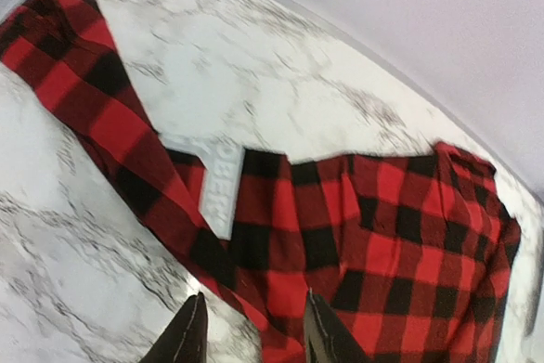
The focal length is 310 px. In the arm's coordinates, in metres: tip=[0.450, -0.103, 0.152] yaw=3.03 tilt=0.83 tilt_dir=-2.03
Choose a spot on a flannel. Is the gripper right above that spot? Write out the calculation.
Flannel: pixel (407, 241)
Spot straight below the gripper: (194, 279)
Error right in the image: about 0.221 m
Error up in the image: about 0.020 m
Image right, in the arm's axes = (cos(yaw), sin(yaw)) = (cos(3.03), sin(3.03)) = (-0.994, 0.111)
Image up, in the arm's axes = (-sin(yaw), cos(yaw)) = (-0.111, -0.994)
Move = error right * image right + error up * image up = 0.221 * (-0.994, 0.111) + 0.020 * (-0.111, -0.994) = (-0.222, 0.005) m
Target = tip + move = (0.450, -0.103) + (-0.222, 0.005) = (0.228, -0.098) m
Distance to move = sqrt((-0.222)^2 + 0.005^2) = 0.222 m
Lined up (within 0.02 m)? 0.222 >= 0.02, so no
